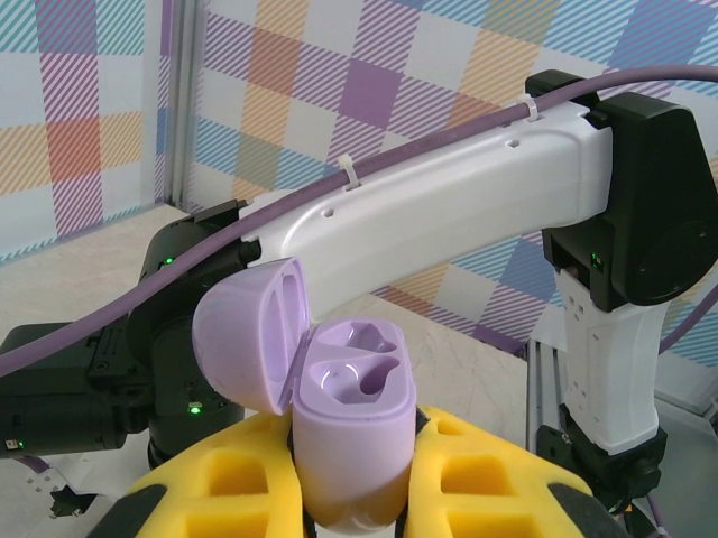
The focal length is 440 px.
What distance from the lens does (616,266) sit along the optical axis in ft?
0.79

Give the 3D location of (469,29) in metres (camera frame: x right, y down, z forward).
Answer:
(0.167, -0.343, 0.623)

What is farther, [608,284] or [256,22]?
[256,22]

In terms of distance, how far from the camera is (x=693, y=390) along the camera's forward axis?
0.70 m

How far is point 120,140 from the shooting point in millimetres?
730

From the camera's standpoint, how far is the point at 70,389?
0.22 meters

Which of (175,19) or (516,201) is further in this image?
(175,19)

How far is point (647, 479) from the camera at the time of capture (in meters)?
0.39

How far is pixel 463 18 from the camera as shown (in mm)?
619

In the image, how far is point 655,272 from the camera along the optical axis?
239mm

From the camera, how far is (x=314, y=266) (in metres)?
0.20

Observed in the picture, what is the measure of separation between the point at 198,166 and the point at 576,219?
79.1 centimetres

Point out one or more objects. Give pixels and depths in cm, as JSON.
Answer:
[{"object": "lilac charging case", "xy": [350, 432], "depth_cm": 6.1}]

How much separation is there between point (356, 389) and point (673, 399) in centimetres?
84.8

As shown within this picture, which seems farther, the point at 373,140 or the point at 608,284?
the point at 373,140

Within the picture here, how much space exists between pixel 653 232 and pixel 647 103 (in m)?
0.06

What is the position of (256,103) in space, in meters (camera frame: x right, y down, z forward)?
(-0.171, -0.296, 0.778)

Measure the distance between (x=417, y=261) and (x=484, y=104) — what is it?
523mm
